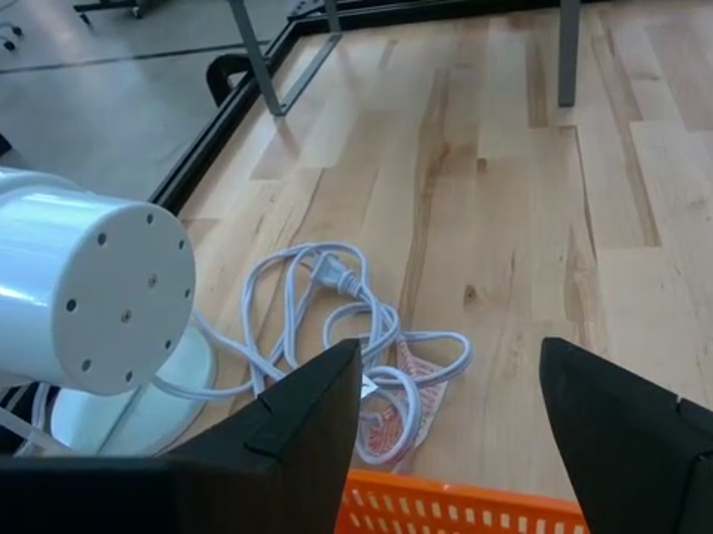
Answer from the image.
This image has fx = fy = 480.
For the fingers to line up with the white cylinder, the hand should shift 5.7 inches left.
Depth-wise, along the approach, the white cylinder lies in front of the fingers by 3.1 inches.
